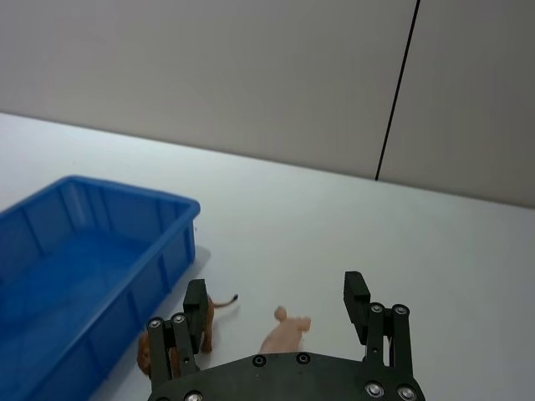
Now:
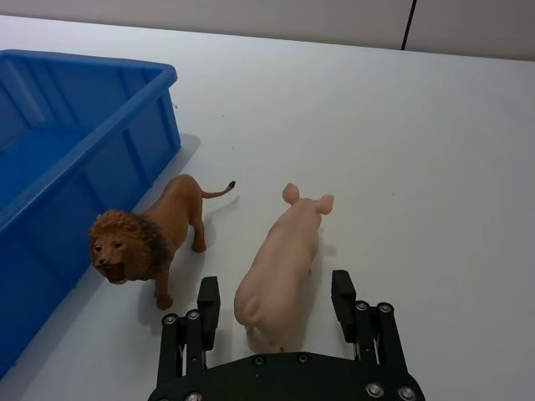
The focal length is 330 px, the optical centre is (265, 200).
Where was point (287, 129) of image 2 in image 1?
[280, 247]
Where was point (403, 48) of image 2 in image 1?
[377, 177]
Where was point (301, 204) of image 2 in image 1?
[287, 323]
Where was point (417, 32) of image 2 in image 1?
[386, 168]
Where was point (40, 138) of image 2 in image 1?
[82, 242]
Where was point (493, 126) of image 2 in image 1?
[441, 255]
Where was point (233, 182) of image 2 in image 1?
[236, 295]
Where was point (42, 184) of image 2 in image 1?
[106, 301]
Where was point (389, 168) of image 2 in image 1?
hidden
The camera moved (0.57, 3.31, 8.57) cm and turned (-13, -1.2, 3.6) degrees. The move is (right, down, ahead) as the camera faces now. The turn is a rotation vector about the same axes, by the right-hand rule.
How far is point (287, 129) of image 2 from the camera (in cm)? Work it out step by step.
Match in image 1: (280, 247)
Lens distortion: small
Corrected for the turn = (280, 247) rotated by (13, 1.2, -3.6) degrees = (287, 171)
Parallax in y = 171 − 129 = 42 px
Pixels from centre = 171 − 200 = -29 px
Depth = (focal length × move down − pixels from centre × move ahead) / parallax = (330 × 3.31 − (-29) × 8.57) / 42 = (1092.3 − (-248.53)) / 42 = 1340.83 / 42 = 31.9 cm
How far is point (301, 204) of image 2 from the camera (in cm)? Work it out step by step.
Match in image 1: (287, 323)
Lens distortion: small
Corrected for the turn = (287, 323) rotated by (13, 1.2, -3.6) degrees = (298, 242)
Parallax in y = 242 − 204 = 38 px
Pixels from centre = 242 − 200 = 42 px
Depth = (focal length × move down − pixels from centre × move ahead) / parallax = (330 × 3.31 − 42 × 8.57) / 38 = (1092.3 − 359.94) / 38 = 732.36 / 38 = 19.3 cm
